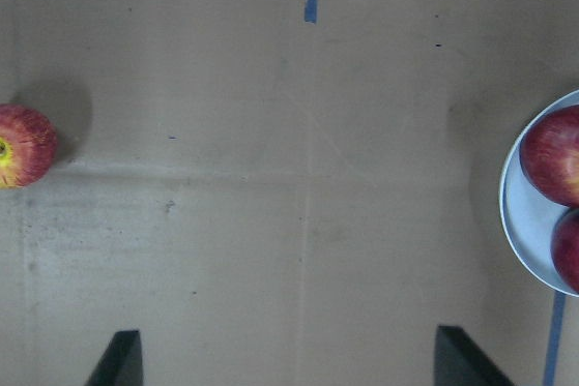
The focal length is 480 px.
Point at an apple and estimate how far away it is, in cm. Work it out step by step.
Location: (6, 141)
Endpoints: (6, 104), (6, 187)
Span in the image = 187 - 104 = 83 px
Physical span: about 6.5 cm
Depth = focal length * physical span / span in the image = 480 * 6.5 / 83 = 37.6 cm
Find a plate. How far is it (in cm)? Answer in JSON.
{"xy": [529, 217], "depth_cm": 41.7}
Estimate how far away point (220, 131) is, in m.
0.417
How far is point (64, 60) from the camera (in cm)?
41.1
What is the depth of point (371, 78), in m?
0.409
